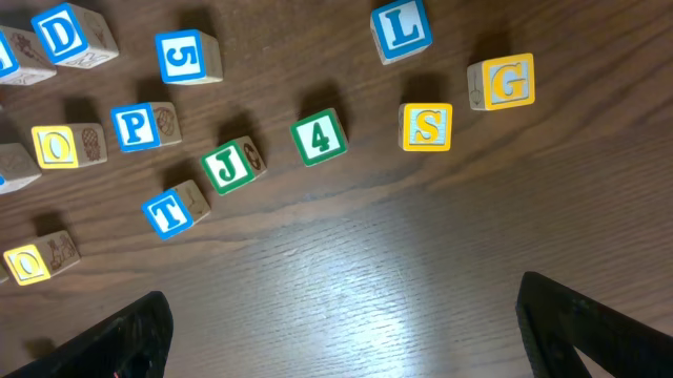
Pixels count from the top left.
depth reading for the surface at <324, 237> (cm) = 27
estimated 3D distance, the surface at <341, 69> to the surface at <594, 277> (cm) = 25
the surface at <258, 208> depth estimate (cm) = 27
the surface at <561, 250> camera depth (cm) = 26
the surface at <571, 314> vs the surface at <594, 277> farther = surface at <594, 277>
deeper of the surface at <341, 69> and the surface at <88, 223> = surface at <88, 223>
